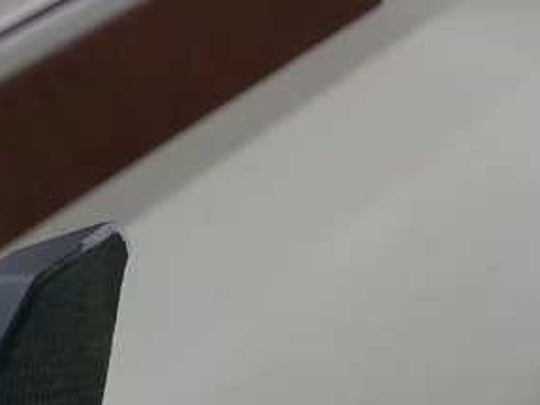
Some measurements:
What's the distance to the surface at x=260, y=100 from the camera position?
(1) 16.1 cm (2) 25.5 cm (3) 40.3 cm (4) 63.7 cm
(2) 25.5 cm
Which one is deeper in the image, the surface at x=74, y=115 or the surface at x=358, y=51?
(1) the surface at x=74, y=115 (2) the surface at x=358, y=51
(2) the surface at x=358, y=51
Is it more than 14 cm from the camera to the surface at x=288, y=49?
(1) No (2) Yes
(2) Yes
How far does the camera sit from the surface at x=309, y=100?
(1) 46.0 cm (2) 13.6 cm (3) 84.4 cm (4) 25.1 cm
(4) 25.1 cm
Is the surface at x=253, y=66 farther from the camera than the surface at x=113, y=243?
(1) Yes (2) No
(1) Yes
